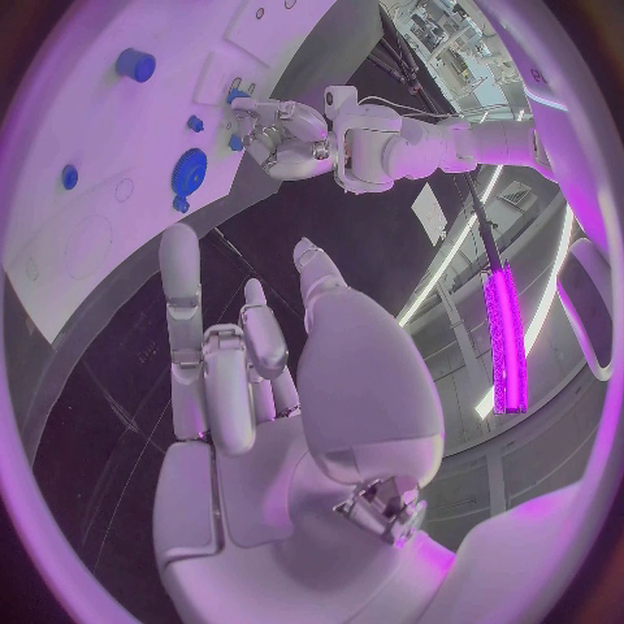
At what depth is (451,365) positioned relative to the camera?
7.406 feet

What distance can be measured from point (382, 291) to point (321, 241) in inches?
19.75

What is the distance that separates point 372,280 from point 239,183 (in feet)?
3.091

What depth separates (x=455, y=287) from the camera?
264.9cm

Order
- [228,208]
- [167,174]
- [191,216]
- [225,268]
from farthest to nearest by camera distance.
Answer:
[225,268]
[228,208]
[191,216]
[167,174]

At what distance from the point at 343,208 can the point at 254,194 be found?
1.978ft

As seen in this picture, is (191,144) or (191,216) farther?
(191,216)

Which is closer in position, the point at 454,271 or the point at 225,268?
the point at 225,268

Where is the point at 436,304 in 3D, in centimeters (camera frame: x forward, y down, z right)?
(271.7, -10.3, 239.2)

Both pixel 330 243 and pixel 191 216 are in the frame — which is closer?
pixel 191 216

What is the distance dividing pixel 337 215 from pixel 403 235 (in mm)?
463

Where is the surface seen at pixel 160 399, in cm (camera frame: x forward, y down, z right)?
(52.2, 28.2, -58.3)

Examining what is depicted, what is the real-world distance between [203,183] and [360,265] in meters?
0.974

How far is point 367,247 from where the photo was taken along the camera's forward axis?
40.46 inches

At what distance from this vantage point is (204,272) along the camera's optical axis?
0.787 metres

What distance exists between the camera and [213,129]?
17.5 cm

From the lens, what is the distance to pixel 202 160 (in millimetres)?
184

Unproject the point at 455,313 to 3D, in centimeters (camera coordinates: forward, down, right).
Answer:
(198.6, 2.4, 214.8)

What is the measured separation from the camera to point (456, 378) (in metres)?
2.142

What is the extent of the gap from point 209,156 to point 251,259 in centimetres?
80.2

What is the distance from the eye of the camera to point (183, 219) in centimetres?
25.2

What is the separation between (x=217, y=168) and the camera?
0.822 ft

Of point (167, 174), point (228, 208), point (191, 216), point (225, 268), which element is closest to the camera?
point (167, 174)
